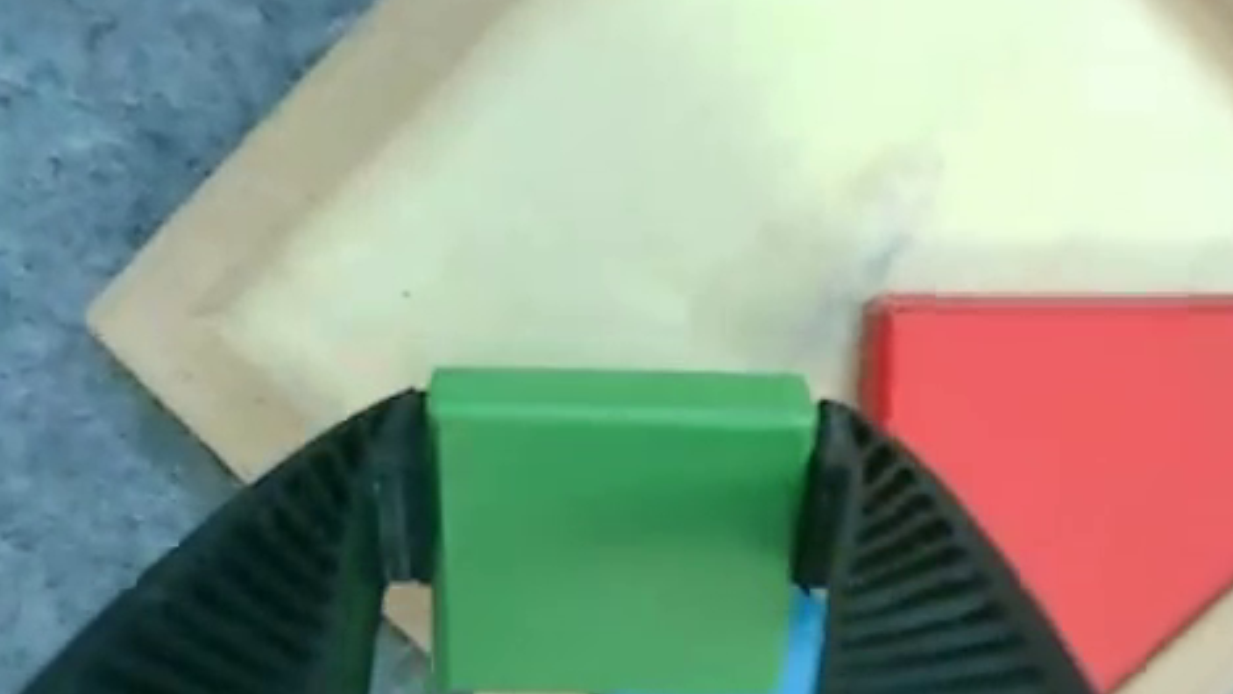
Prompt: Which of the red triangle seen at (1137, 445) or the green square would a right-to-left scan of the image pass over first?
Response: the red triangle

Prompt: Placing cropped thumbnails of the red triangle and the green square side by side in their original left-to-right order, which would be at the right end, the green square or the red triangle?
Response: the red triangle

